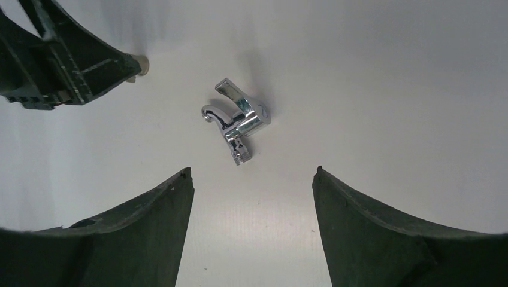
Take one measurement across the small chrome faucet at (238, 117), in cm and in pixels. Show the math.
True size ≈ 5.4 cm
Edges: (220, 130), (260, 102)
Size in the image = √((260 - 220)² + (130 - 102)²) = 49 px
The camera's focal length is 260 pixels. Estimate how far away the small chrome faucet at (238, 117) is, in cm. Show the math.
Depth = focal length · true size / size in the image = 260 · 5.4 / 49 = 28.7 cm
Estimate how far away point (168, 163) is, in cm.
33.3
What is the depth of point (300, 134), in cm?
27.0
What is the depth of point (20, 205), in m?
0.459
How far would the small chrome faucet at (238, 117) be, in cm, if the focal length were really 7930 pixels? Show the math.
Depth = focal length · true size / size in the image = 7930 · 5.4 / 49 = 873.9 cm
